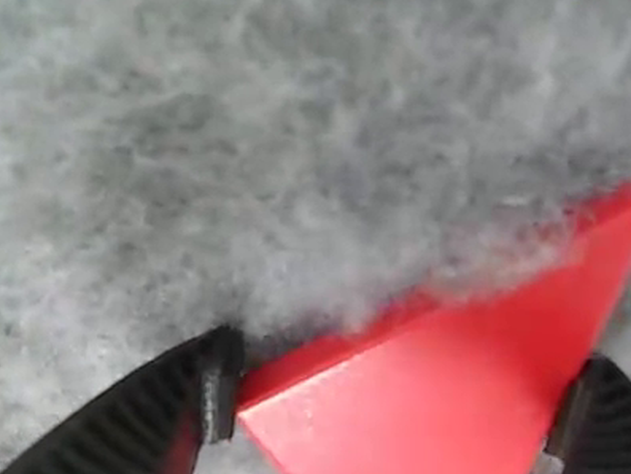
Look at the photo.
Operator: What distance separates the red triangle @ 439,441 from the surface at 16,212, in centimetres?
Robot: 7.0
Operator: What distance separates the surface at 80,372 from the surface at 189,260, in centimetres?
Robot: 2.8
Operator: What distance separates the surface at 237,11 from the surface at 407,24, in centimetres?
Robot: 2.1
